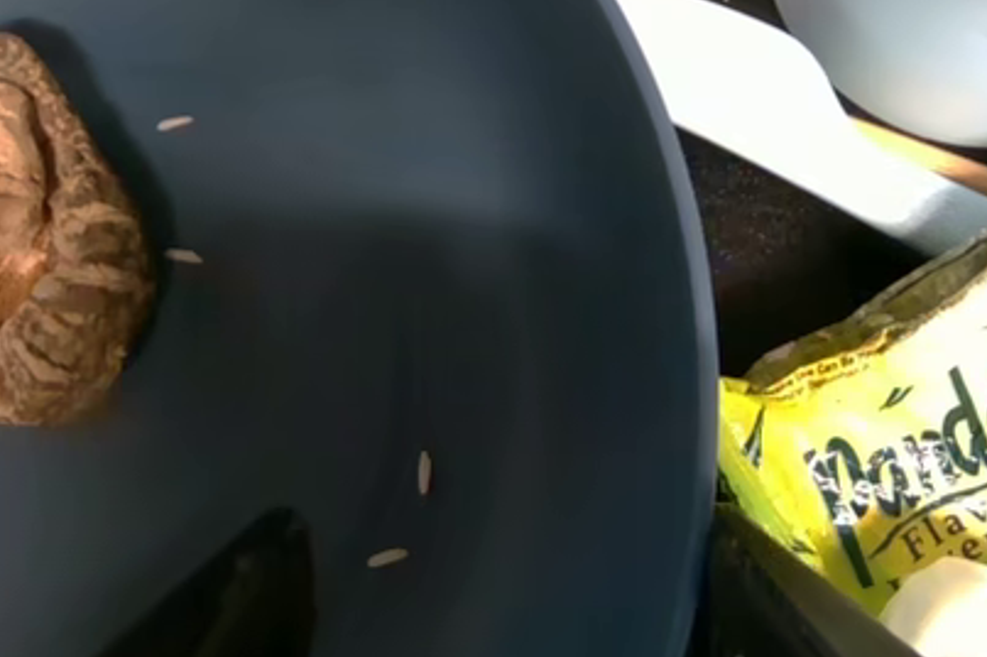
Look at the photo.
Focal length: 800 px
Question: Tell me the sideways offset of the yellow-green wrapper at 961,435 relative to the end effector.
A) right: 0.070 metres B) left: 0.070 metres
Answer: A)

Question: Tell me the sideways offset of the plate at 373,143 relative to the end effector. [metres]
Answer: left: 0.020 metres

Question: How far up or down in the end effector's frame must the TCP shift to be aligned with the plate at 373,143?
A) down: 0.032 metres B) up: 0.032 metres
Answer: B)

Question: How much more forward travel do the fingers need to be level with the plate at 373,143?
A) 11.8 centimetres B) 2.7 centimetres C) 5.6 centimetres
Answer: C)

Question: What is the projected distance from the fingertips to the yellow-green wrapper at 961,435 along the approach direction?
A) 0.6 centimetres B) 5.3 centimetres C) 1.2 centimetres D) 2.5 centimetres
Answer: D)

